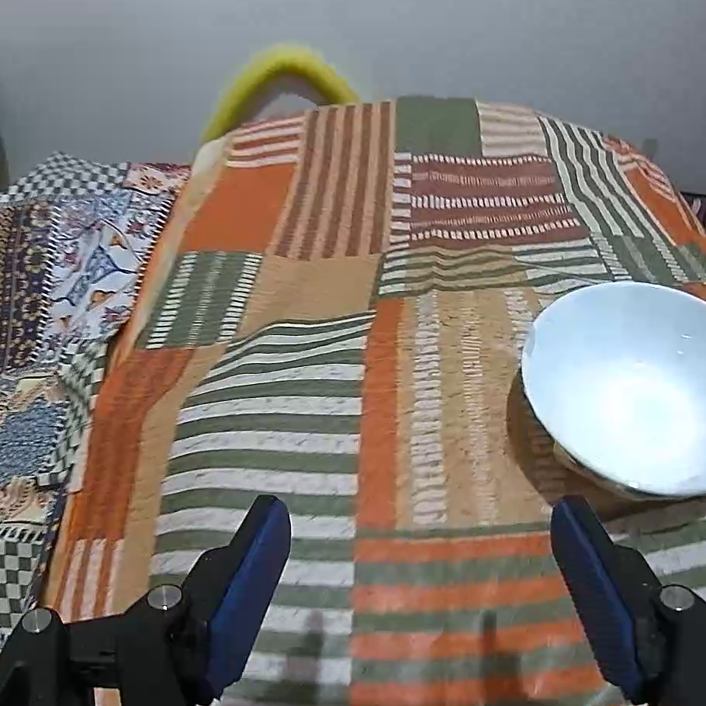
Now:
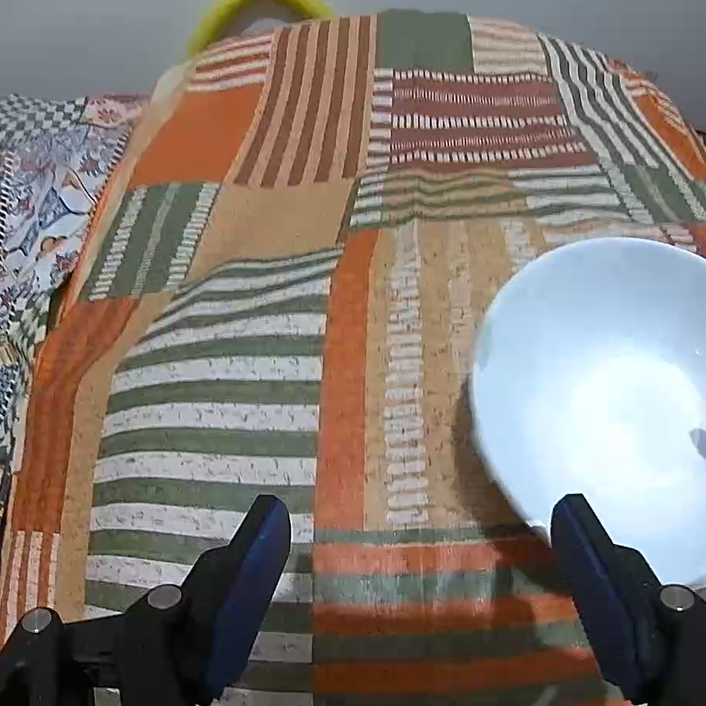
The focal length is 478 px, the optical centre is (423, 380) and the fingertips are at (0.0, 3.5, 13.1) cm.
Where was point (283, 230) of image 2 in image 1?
[321, 296]
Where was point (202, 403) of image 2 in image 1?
[264, 431]
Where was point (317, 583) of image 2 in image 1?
[357, 570]
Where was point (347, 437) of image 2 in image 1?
[382, 458]
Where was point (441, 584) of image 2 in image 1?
[458, 571]
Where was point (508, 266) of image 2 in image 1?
[510, 327]
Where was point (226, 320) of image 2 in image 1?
[279, 367]
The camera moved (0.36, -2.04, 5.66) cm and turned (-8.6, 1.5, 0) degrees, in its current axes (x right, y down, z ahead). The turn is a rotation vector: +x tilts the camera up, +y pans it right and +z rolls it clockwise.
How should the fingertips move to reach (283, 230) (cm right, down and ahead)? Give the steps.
In image 1: (321, 296)
Lens distortion: too large to triangulate
Depth by eye ≈ 32.7 cm
Right of the camera ≈ -10.3 cm
Down from the camera ≈ -11.0 cm
From the fingertips = (right, down, depth) - fingertips = (-10.3, -11.0, 32.7) - (0.0, 3.5, 13.1) = (-10.3, -14.5, 19.6) cm
Is that point where the fingertips would close? no
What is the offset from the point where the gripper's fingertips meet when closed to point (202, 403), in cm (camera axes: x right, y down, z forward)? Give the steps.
In image 1: (264, 431)
Lens distortion: too large to triangulate
Depth by eye ≈ 20.5 cm
Right of the camera ≈ -10.3 cm
Down from the camera ≈ 1.1 cm
From the fingertips = (right, down, depth) - fingertips = (-10.3, 1.1, 20.5) - (0.0, 3.5, 13.1) = (-10.3, -2.4, 7.4) cm
Is that point where the fingertips would close? no
